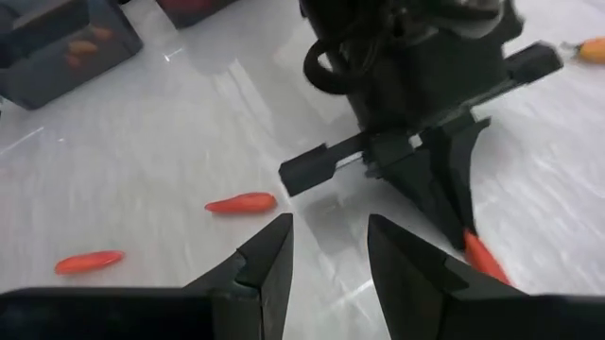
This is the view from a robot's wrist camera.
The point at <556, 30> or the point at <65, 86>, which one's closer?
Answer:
The closer one is the point at <556, 30>.
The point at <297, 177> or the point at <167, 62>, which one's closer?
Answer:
The closer one is the point at <297, 177>.
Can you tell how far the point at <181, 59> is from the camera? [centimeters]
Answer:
It's roughly 38.8 centimetres from the lens.
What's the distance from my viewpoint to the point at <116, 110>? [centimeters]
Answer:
That's 36.7 centimetres.
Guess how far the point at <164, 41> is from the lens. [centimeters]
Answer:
42.0 centimetres from the camera.
